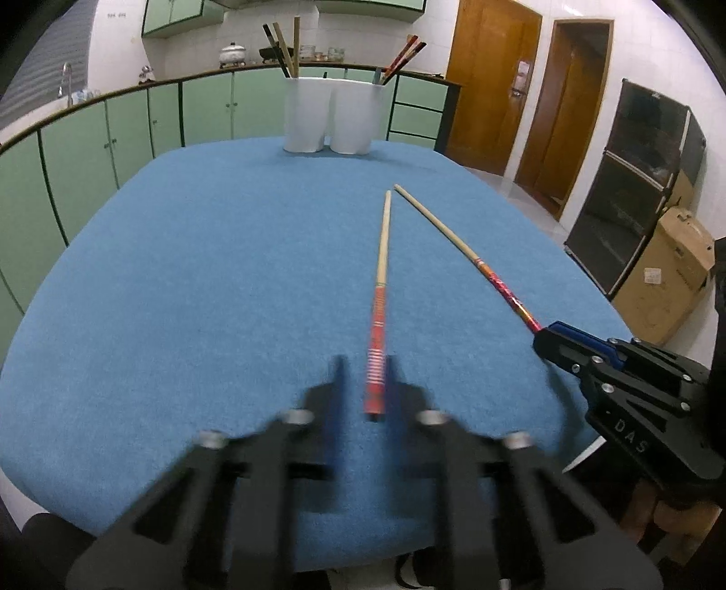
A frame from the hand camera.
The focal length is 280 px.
Input: Need depth of the spot at 301,189 from the camera. Round it. Tell me briefly.
Output: Close to 0.27 meters.
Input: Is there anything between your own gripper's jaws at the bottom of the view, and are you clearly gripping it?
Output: The red-patterned end of a stick appears between my jaws, but I can't tell whether they are gripping it.
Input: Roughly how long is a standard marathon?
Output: A standard marathon is about 42.2 kilometres, or 26.2 miles, long.
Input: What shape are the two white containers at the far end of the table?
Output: Round, like cups
Input: How far are the blue-covered table at 204,272 and the white twin holder at 336,113 from each other? Round it. Tell me briefly.
Output: The distance is about 0.33 meters.
Input: Range to the spot at 321,68? Round it. Tell me briefly.
Output: It's 1.44 meters away.
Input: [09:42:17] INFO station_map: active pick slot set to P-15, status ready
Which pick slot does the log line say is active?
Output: P-15
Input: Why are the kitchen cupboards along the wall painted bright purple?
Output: The cupboards aren't purple; they are pale green.
Input: depth from camera for the blue-covered table at 204,272
Round it. Tell me briefly.
Output: The depth is 0.17 meters.
